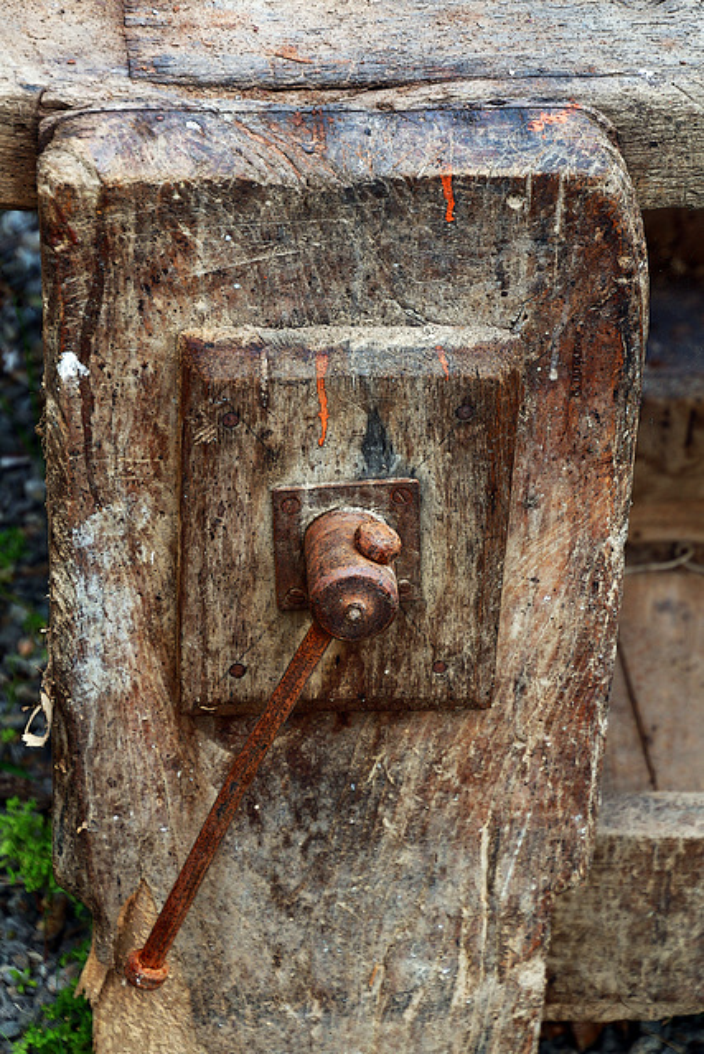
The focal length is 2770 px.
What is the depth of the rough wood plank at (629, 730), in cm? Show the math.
Opposite edges: (619, 642), (645, 789)
Physical span ~ 11.5 cm
Span in pixels = sqrt((645 - 619)**2 + (789 - 642)**2) = 149 px
Depth = focal length * physical span / span in pixels = 2770 * 11.5 / 149 = 213.8 cm
